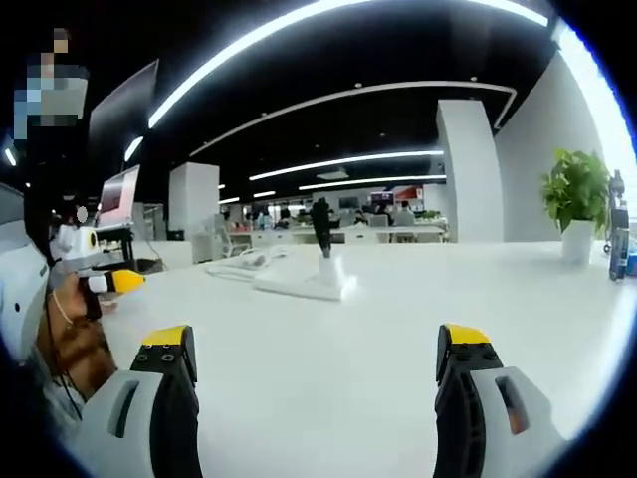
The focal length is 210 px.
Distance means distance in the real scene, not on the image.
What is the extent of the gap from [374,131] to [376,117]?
509mm

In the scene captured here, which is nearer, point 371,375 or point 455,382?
point 455,382

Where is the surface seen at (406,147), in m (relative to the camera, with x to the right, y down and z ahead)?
(1.978, -1.997, 4.019)

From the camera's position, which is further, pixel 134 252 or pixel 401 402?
pixel 134 252

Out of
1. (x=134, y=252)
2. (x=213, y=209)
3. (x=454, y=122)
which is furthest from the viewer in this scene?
(x=213, y=209)

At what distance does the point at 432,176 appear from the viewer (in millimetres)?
4520

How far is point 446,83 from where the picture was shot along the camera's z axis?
1.760 m

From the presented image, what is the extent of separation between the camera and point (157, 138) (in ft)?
9.770

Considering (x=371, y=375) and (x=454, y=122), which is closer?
(x=371, y=375)

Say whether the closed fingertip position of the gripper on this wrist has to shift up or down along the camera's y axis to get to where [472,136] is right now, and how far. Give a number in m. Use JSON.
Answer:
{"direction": "up", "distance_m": 1.378}

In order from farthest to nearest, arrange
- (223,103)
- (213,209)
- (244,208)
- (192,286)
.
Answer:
(244,208)
(213,209)
(223,103)
(192,286)

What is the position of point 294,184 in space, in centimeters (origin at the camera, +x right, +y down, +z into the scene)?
(-52.5, -128.4, 486.8)

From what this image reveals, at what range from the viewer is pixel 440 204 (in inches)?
178.44

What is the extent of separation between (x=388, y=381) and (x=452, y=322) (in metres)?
0.142

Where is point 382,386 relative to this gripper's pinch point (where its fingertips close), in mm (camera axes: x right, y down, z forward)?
(45, 70, 12)

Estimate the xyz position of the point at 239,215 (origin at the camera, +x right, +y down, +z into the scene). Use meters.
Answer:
(-1.889, -0.574, 4.928)

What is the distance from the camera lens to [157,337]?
0.080 metres

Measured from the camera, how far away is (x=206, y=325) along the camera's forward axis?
0.264m

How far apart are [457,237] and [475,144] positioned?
1.253m

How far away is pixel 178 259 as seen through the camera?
1.907 meters

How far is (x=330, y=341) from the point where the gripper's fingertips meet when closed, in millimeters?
118

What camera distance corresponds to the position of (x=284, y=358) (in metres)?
0.196

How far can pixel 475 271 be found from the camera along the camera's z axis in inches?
16.38

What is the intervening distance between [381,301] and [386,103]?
3.293 m

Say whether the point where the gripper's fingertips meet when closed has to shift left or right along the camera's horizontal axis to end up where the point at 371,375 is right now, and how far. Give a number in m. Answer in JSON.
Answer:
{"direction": "right", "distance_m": 0.039}

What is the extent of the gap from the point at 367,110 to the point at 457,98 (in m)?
1.487
